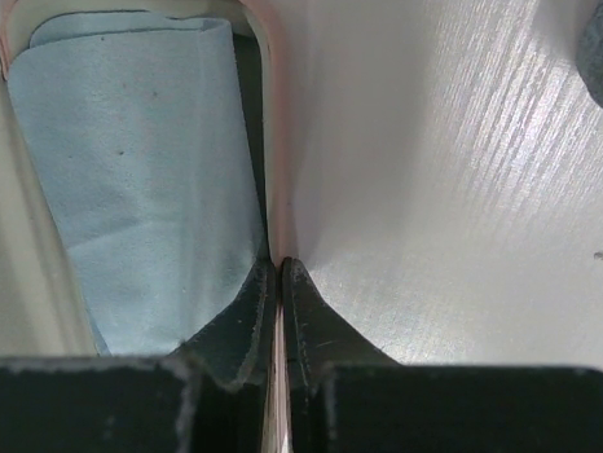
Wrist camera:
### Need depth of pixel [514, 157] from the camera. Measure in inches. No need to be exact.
About 5 in from the camera.

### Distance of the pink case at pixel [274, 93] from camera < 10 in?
Yes

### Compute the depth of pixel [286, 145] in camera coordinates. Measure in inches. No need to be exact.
Around 6 in.

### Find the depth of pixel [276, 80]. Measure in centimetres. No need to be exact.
The camera is 13 cm from pixel [276, 80].

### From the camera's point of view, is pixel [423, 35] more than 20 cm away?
No

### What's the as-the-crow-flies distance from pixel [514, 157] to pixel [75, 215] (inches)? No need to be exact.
That's roughly 5 in.

